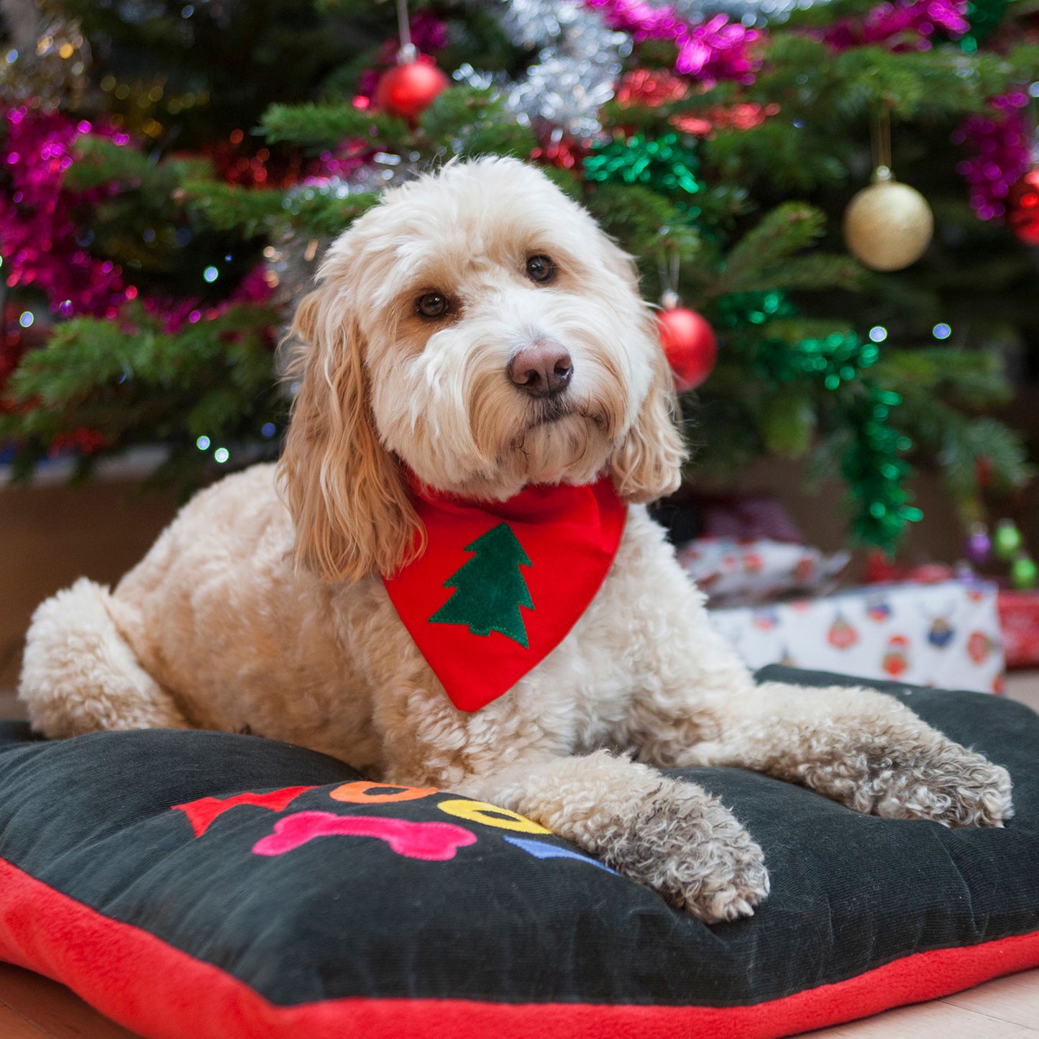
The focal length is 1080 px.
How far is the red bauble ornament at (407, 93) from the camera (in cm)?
236.1
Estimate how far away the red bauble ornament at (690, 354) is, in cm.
223.8
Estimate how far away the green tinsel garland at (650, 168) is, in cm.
234.8
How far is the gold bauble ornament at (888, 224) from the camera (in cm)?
266.2
